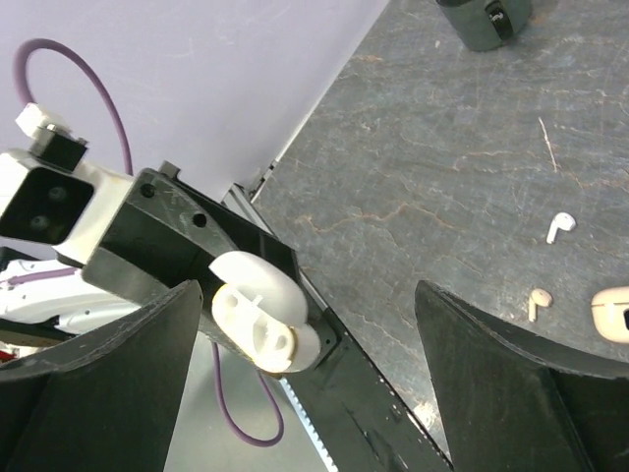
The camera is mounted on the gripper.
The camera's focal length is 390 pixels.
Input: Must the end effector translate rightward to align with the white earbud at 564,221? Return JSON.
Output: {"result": true}
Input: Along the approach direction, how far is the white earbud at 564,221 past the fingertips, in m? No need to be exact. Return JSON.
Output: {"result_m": 0.17}
